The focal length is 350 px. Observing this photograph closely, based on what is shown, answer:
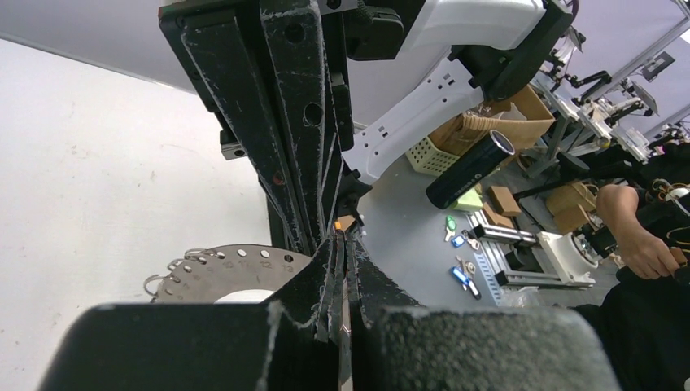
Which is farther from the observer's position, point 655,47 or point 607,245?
point 655,47

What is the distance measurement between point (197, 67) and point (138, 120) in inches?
18.93

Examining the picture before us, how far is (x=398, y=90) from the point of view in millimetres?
814

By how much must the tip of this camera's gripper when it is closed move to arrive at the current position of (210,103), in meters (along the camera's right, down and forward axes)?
(-0.064, -0.063, 0.017)

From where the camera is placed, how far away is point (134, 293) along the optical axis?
0.39m

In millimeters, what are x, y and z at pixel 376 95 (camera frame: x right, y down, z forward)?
(61, -237, 814)

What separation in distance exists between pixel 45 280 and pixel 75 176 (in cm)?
13.9

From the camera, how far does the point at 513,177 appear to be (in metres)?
3.69

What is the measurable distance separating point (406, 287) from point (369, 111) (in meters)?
0.43

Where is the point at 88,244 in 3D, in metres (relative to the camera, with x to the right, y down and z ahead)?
(-0.298, 0.052, 0.398)

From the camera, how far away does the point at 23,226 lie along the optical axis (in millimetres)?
374

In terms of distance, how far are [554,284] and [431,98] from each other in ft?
2.32

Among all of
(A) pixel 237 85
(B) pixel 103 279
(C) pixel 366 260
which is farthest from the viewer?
(B) pixel 103 279

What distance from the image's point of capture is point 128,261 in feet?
1.34

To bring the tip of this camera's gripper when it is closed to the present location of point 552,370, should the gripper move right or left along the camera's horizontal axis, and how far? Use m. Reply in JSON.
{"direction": "right", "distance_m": 0.019}

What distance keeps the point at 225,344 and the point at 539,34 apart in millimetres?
454

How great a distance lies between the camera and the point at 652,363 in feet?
2.66

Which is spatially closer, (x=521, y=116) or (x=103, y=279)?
(x=103, y=279)

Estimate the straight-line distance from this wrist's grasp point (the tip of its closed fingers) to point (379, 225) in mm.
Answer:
551

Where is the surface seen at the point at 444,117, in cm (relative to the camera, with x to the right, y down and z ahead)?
(12.5, -10.6, 46.5)

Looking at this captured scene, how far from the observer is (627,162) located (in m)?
3.20

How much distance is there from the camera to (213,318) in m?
0.03

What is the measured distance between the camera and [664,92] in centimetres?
338.5

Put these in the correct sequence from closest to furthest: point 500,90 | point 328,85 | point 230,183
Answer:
1. point 328,85
2. point 500,90
3. point 230,183

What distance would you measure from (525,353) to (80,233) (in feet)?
1.62

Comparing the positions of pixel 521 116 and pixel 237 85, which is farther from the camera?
pixel 521 116

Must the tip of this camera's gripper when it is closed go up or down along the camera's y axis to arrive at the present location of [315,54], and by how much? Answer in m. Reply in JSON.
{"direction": "up", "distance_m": 0.075}
